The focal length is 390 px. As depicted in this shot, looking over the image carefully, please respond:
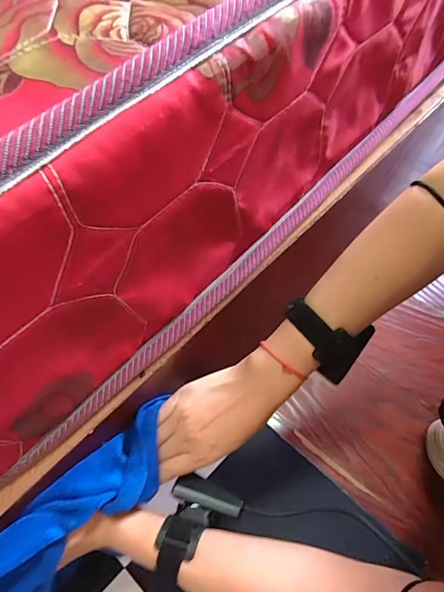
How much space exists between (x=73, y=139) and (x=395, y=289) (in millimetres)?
258

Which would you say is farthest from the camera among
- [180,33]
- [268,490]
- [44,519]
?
[268,490]

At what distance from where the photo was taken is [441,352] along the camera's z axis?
0.58m

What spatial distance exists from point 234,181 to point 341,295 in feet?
0.42

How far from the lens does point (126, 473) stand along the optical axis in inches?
13.30

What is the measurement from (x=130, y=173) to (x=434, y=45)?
17.67 inches

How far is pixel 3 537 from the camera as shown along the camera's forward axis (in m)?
0.29

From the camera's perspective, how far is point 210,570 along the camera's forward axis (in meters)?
0.29

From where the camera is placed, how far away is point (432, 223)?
31.1cm

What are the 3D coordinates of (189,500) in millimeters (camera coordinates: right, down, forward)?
(-31, 199, 362)

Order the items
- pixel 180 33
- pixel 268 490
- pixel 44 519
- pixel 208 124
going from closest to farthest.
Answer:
pixel 180 33 → pixel 208 124 → pixel 44 519 → pixel 268 490

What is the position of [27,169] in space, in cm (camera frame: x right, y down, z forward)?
(-9.2, -5.8, 19.6)

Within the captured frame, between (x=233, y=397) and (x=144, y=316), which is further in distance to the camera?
(x=233, y=397)

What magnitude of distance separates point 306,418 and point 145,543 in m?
0.29

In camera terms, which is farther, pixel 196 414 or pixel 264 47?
pixel 196 414

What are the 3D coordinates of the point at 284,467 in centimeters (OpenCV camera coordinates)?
(8.5, 23.5, 51.0)

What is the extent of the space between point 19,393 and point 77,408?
0.06 meters

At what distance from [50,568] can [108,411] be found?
0.14 meters

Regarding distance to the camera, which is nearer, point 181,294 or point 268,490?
point 181,294

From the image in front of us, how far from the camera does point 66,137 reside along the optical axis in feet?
0.68

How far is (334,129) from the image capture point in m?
0.41

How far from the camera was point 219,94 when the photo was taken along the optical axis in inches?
10.14

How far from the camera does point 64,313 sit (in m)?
0.25
